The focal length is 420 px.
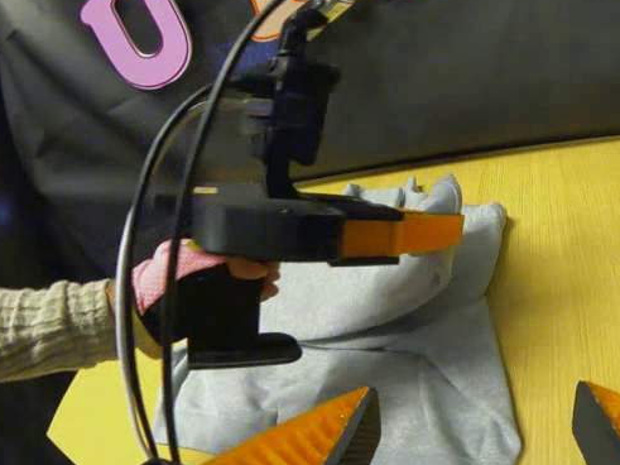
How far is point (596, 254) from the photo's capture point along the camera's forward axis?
34.3 centimetres

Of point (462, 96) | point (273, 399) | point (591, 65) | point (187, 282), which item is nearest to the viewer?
point (187, 282)

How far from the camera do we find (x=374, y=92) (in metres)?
0.633

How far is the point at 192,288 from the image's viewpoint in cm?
23.1

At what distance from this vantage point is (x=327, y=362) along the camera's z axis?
391 mm

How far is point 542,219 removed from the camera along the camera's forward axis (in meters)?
0.430

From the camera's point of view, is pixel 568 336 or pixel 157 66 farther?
pixel 157 66

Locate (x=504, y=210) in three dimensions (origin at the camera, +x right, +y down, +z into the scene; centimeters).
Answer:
(23.7, -3.1, 45.7)

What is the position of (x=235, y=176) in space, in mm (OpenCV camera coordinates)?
(-165, -131, 860)

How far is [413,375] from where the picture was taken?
0.334 meters

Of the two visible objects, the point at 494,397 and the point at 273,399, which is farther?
the point at 273,399

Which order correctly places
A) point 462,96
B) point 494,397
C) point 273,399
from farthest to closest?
point 462,96, point 273,399, point 494,397

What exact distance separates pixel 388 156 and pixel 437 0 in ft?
1.036

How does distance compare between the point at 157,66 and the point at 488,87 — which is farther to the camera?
the point at 157,66

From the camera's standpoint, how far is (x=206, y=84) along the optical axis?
73.0 centimetres

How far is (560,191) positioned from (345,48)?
0.422m

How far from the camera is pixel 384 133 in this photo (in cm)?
67.4

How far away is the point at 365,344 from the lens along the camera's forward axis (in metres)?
0.384

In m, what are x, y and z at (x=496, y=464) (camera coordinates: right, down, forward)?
(0.117, 0.198, 0.232)

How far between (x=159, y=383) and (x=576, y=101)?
78.2cm

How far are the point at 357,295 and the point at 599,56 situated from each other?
51.6 centimetres

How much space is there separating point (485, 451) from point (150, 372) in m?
0.485

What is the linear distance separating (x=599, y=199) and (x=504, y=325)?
244mm
